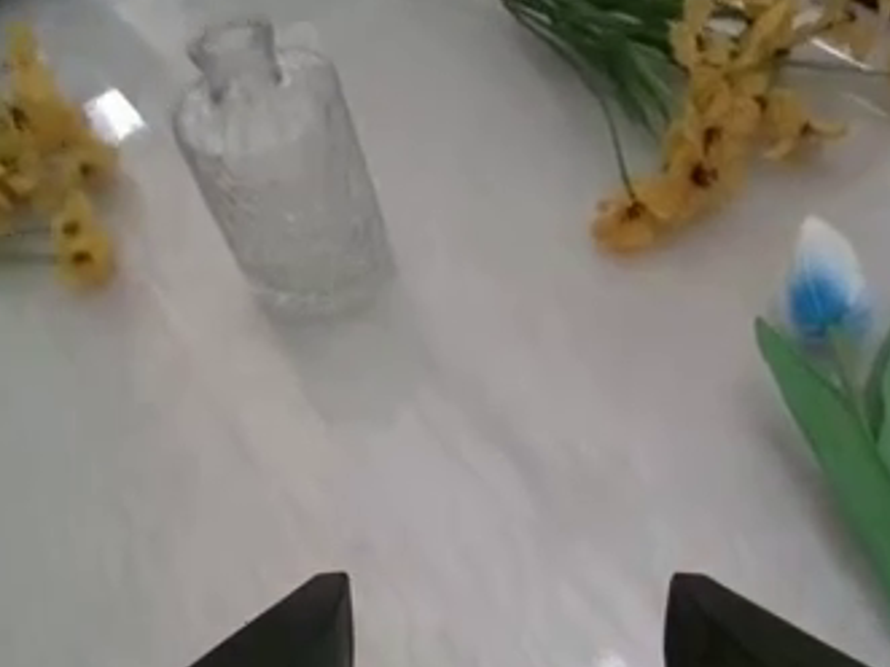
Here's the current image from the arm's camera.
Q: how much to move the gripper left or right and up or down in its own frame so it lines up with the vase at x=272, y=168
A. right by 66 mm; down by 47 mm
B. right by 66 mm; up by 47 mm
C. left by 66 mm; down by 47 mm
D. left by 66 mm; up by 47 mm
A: D
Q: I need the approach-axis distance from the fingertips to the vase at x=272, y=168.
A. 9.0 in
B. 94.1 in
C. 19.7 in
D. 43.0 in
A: A
